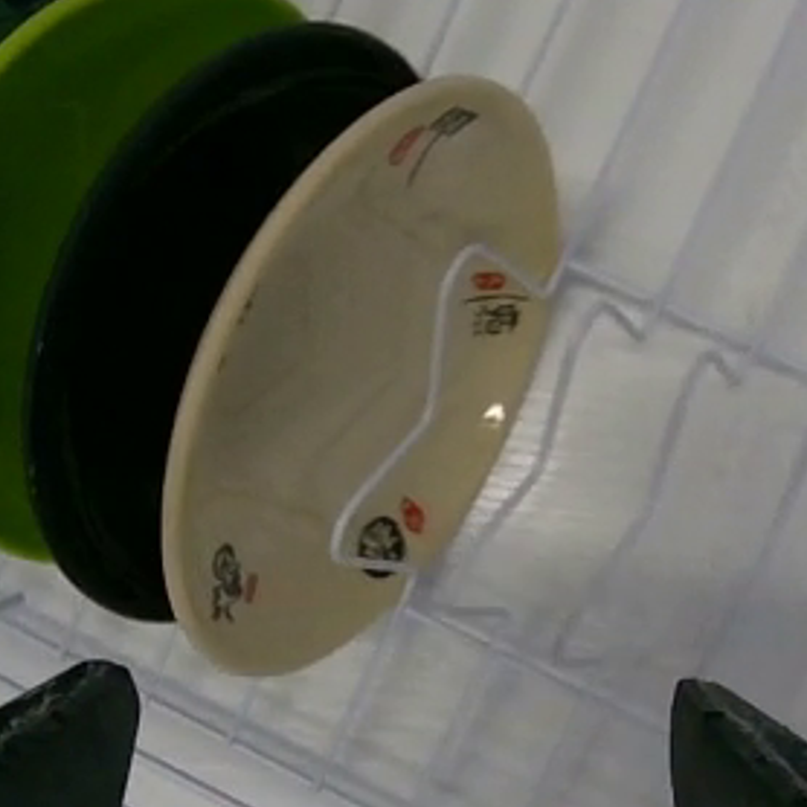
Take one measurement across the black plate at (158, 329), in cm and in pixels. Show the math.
Real size ~ 12.6 cm
Edge pixels: (59, 560), (302, 24)
Size in pixels = sqrt((302 - 59)**2 + (560 - 24)**2) = 589 px
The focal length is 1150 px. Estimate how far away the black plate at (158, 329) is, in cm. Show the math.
Depth = focal length * real size / size in pixels = 1150 * 12.6 / 589 = 24.6 cm
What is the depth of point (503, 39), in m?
0.339
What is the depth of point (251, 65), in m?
0.232
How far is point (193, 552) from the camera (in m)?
0.245
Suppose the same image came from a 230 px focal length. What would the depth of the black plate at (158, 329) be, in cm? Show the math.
Depth = focal length * real size / size in pixels = 230 * 12.6 / 589 = 4.9 cm
